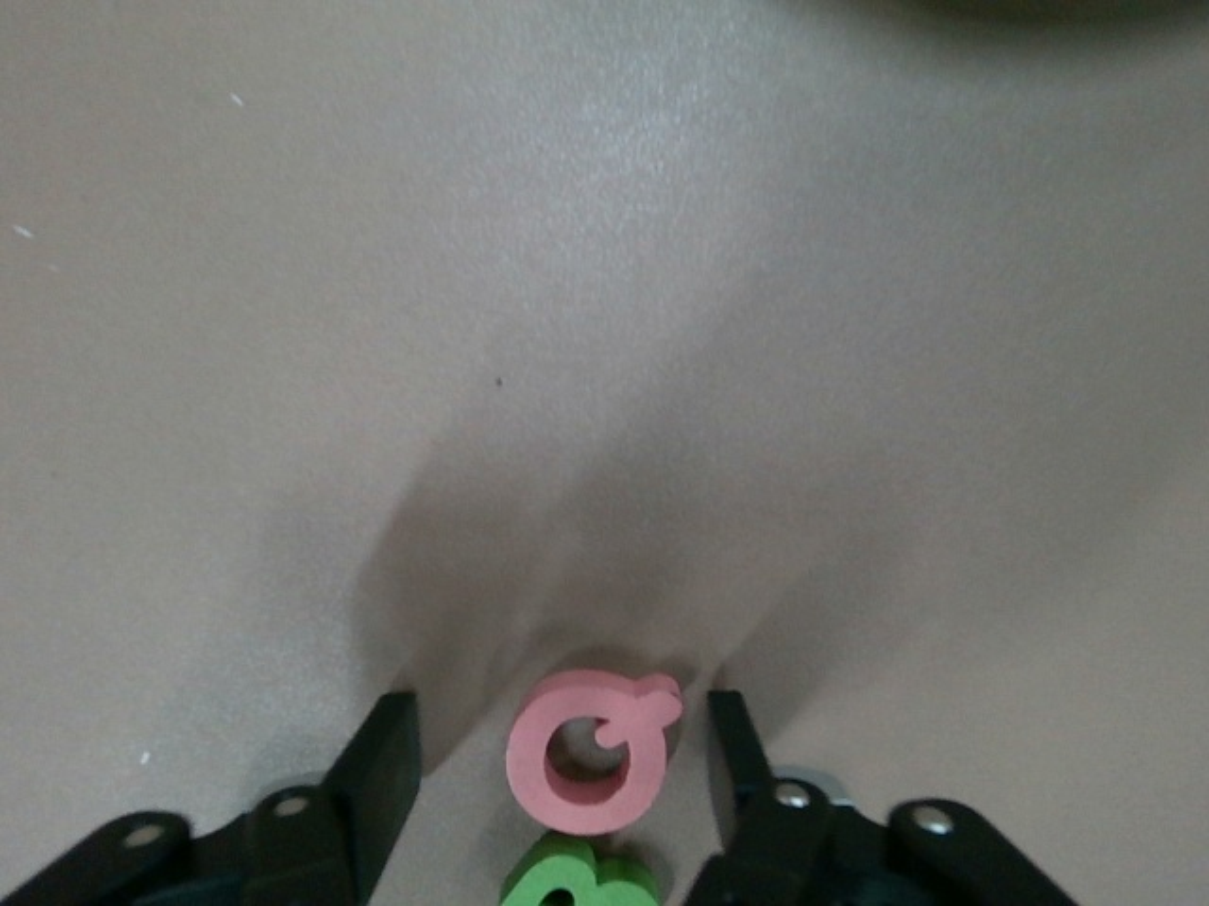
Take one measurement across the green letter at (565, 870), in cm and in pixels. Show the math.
True size ≈ 2.8 cm
Edges: (514, 870), (647, 870)
Size in pixels = 647 - 514 = 133 px
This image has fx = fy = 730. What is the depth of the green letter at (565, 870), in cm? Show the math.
Distance from the camera = focal length · true size / size in pixels = 730 · 2.8 / 133 = 15.4 cm
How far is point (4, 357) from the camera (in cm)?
14.4
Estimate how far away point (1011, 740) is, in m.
0.15
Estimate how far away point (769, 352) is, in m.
0.15
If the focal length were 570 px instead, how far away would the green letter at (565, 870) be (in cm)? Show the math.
Distance from the camera = focal length · true size / size in pixels = 570 · 2.8 / 133 = 12.0 cm
